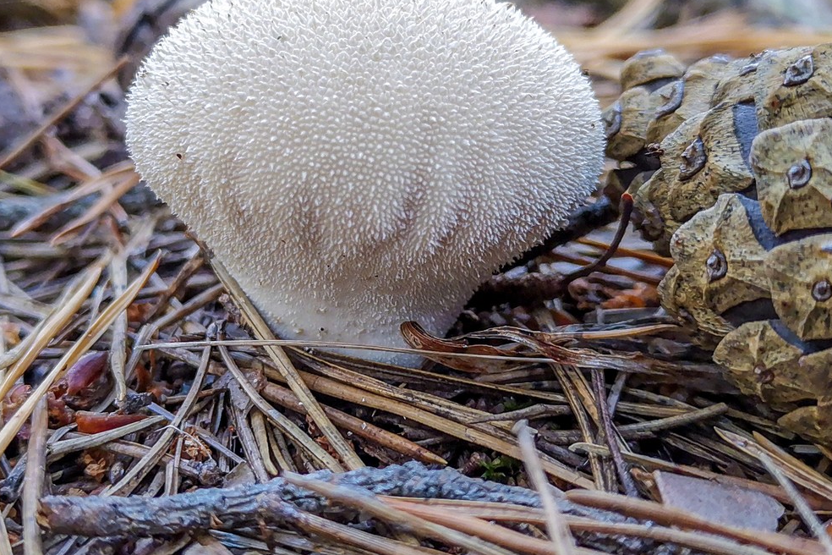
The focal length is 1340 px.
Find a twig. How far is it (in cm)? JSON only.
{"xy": [267, 502], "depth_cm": 9.6}
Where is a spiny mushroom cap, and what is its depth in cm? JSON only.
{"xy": [364, 139], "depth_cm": 10.3}
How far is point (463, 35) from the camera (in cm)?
10.5
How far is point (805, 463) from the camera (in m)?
0.10
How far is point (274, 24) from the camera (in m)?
0.10
